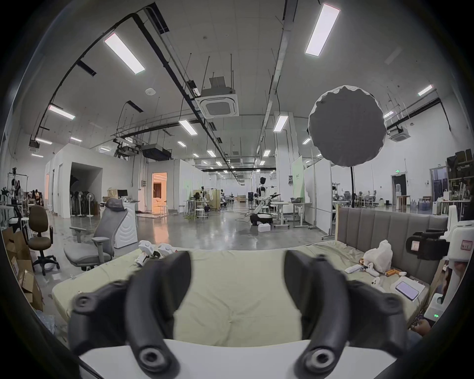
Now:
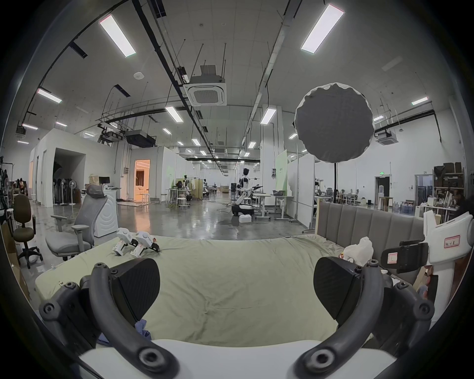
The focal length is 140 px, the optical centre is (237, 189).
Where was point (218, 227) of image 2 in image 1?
[237, 237]
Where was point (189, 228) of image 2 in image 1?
[208, 239]
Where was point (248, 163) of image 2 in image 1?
[264, 172]
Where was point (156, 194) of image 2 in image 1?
[174, 206]
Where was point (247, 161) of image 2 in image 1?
[263, 169]
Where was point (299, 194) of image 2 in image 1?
[317, 200]
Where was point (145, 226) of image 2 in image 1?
[163, 237]
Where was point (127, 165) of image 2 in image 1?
[144, 178]
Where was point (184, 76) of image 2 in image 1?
[195, 89]
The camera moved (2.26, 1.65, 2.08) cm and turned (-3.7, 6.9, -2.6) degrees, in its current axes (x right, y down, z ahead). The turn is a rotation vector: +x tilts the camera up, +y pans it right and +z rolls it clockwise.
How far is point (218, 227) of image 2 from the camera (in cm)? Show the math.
Same point in image 1: (237, 237)
Lens distortion: small
Corrected for the turn = (237, 237) rotated by (3.7, -6.9, 2.6) degrees = (218, 227)
Disparity in x = 218 - 218 = 0 px, too small to triangulate
Depth by eye ≈ 330.2 cm
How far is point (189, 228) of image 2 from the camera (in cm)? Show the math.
Same point in image 1: (208, 239)
Lens distortion: small
Corrected for the turn = (208, 239) rotated by (3.7, -6.9, 2.6) degrees = (189, 229)
Disparity in y = 229 - 228 = 1 px, too small to triangulate
Depth by eye ≈ 300.6 cm
